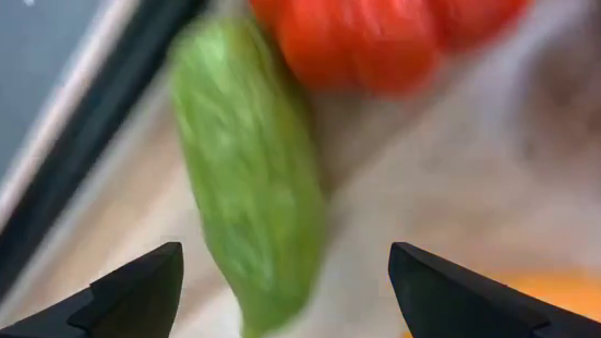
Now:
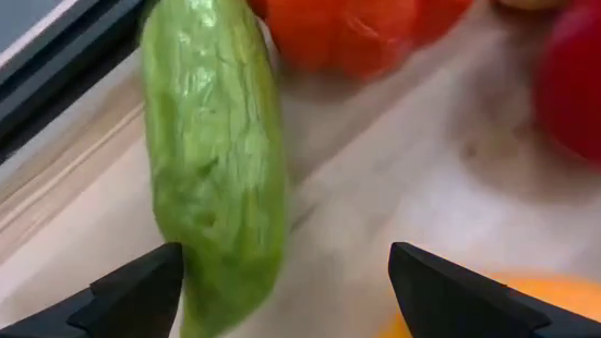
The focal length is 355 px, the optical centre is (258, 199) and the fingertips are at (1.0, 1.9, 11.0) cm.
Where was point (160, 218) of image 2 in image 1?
[212, 253]
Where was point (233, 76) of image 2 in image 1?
[252, 139]
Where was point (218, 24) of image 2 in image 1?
[233, 86]
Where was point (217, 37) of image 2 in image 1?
[233, 100]
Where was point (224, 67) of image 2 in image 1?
[242, 131]
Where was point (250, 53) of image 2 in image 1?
[269, 107]
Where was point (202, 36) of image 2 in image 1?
[219, 100]
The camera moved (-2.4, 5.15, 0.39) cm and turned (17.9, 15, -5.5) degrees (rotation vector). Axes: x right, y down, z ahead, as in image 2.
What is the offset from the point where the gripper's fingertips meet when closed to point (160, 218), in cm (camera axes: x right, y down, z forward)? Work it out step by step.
Match in image 1: (212, 253)
Lens distortion: small
Corrected for the turn = (212, 253) rotated by (-17.9, -15, 5.5) degrees = (88, 376)
Shift in y = 376 - 218 = 158 px
Pixels from centre = 376 - 199 = 177 px
Depth = (focal length × move down - pixels from centre × move ahead) / shift = (355 × 5.15 - 177 × 0.39) / 158 = (1828.25 - 69.03) / 158 = 1759.22 / 158 = 11.1 cm
Right of the camera = (x - centre x) × depth / focal length = (160 - 258) × 11.1 / 355 = -3.1 cm
Down from the camera = (y - centre y) × depth / focal length = (218 - 199) × 11.1 / 355 = 0.6 cm
Offset = (right, down, depth) - fingertips = (-3.1, 0.6, 11.1) - (1.0, 1.9, 11.0) = (-4.1, -1.3, 0.1) cm
Is that point where the fingertips would close? maybe
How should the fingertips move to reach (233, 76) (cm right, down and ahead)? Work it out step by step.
Match in image 1: (252, 139)
Lens distortion: small
Corrected for the turn = (252, 139) rotated by (-17.9, -15, 5.5) degrees = (157, 246)
Shift in y = 246 - 76 = 170 px
Pixels from centre = 246 - 199 = 47 px
Depth = (focal length × move down - pixels from centre × move ahead) / shift = (355 × 5.15 - 47 × 0.39) / 170 = (1828.25 - 18.33) / 170 = 1809.92 / 170 = 10.6 cm
Right of the camera = (x - centre x) × depth / focal length = (233 - 258) × 10.6 / 355 = -0.7 cm
Down from the camera = (y - centre y) × depth / focal length = (76 - 199) × 10.6 / 355 = -3.7 cm
Offset = (right, down, depth) - fingertips = (-0.7, -3.7, 10.6) - (1.0, 1.9, 11.0) = (-1.7, -5.6, -0.4) cm
Is that point where the fingertips would close? no
